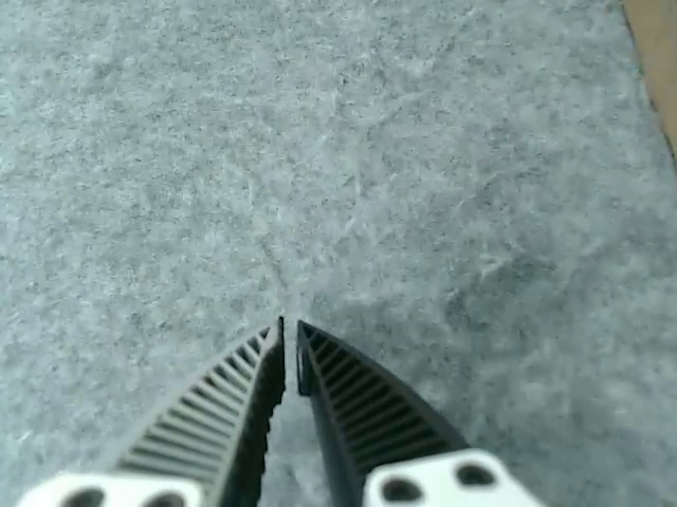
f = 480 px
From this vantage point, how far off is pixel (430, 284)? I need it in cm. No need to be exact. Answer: Estimated at 16 centimeters.
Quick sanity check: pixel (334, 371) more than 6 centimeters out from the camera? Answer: yes
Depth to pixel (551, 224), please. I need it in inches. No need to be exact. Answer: That's 6 inches.
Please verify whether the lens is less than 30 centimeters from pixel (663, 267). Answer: yes
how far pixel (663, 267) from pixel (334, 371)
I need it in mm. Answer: Somewhere around 119 millimeters.
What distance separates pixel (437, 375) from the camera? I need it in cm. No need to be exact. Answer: Depth: 15 centimeters.
